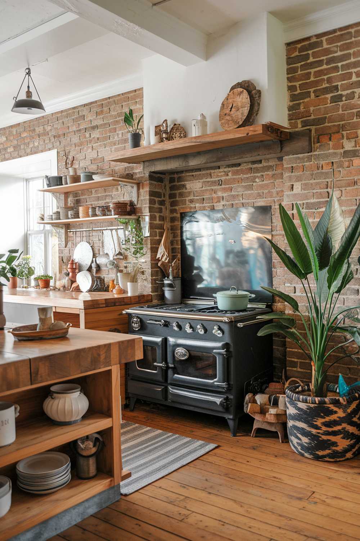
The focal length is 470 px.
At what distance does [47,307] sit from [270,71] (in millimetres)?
2482

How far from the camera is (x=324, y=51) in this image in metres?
3.59

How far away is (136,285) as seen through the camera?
447 cm

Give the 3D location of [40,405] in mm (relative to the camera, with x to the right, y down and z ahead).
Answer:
(-751, 726, 2533)

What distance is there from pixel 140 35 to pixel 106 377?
2458 mm

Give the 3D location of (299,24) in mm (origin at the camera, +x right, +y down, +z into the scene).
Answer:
(931, -1911, 3658)

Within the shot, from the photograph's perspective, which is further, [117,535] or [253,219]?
[253,219]

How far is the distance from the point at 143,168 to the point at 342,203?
1.96m

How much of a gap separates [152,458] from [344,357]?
1.45m

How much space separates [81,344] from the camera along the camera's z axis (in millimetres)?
2316

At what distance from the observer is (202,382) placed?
365cm

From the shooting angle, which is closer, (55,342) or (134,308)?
(55,342)

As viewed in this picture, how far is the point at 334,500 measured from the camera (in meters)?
2.54

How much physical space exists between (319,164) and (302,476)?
2211mm

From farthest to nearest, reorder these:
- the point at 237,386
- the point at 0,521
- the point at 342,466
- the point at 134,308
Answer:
the point at 134,308, the point at 237,386, the point at 342,466, the point at 0,521

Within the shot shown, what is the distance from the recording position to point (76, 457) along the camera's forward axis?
2.45m

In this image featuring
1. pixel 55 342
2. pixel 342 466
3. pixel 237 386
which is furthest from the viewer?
pixel 237 386

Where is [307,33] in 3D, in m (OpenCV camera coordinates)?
(0.99, -1.83, 3.64)

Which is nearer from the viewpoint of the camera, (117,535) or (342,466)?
(117,535)

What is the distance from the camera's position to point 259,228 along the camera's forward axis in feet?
13.4

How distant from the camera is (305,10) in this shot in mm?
3520

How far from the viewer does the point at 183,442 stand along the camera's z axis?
3.41 meters

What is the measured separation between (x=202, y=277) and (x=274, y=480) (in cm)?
209
